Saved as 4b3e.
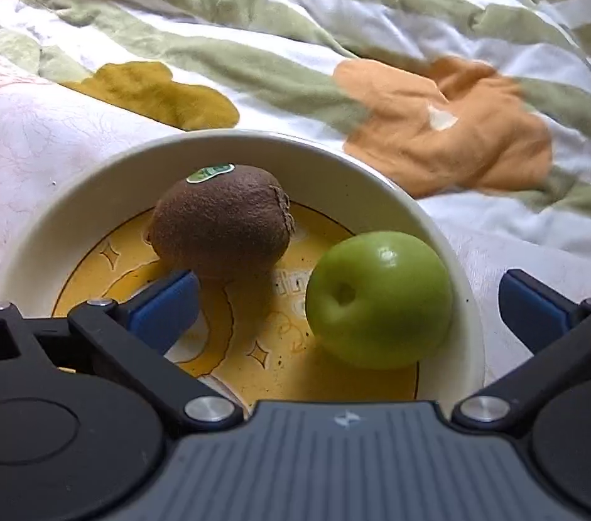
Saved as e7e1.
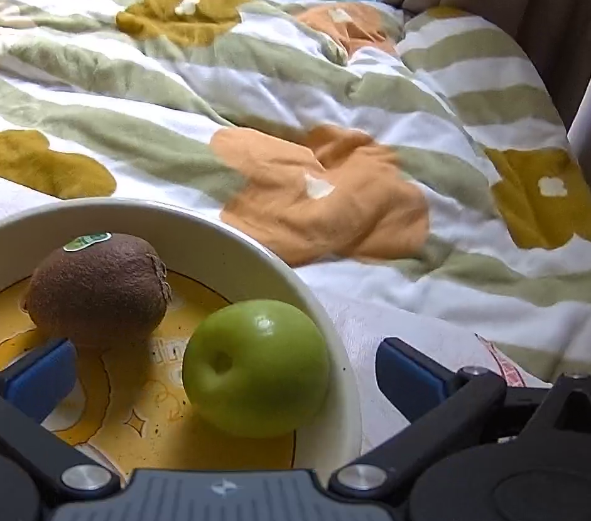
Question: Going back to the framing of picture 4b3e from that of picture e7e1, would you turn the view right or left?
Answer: left

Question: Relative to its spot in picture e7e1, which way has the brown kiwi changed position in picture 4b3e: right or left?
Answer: right

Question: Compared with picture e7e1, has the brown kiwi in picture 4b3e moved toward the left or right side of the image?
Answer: right

